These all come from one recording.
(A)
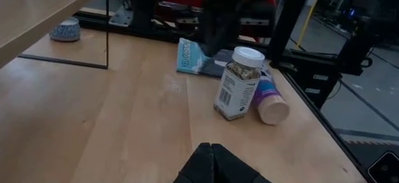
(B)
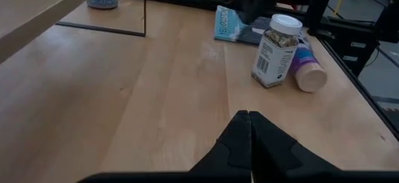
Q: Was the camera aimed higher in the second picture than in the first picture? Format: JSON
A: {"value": "no"}
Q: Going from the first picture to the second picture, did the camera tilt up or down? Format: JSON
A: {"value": "down"}
